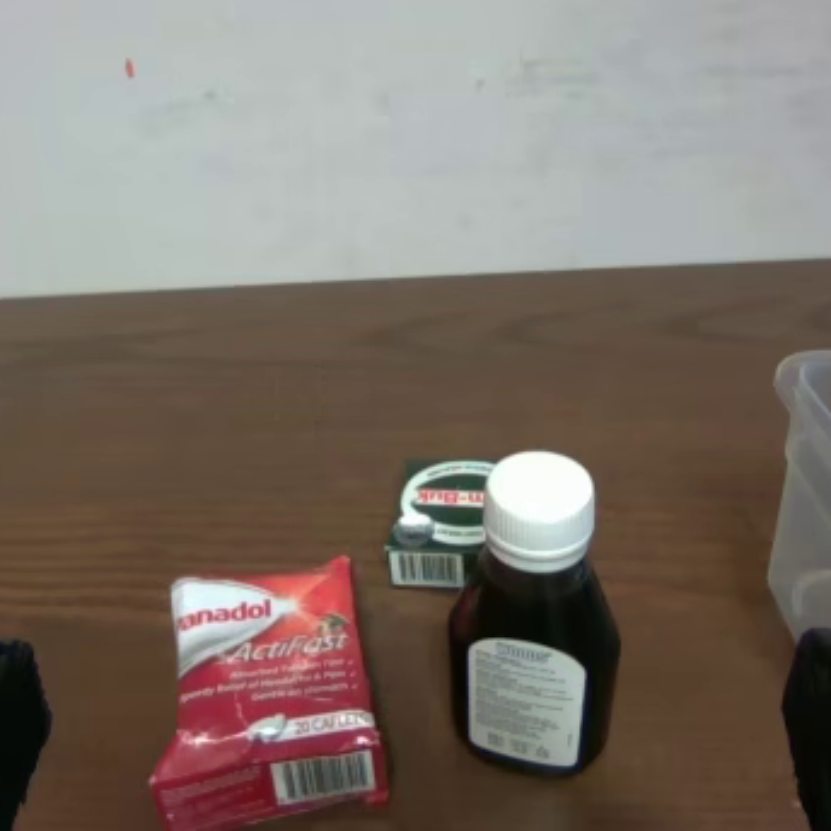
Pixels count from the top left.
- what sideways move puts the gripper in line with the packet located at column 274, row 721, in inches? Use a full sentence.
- The TCP must translate sideways to align with the packet located at column 274, row 721, by 1.4 inches left.
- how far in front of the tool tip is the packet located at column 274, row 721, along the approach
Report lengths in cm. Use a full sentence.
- The axial distance from the jaws to the packet located at column 274, row 721 is 10.1 centimeters.
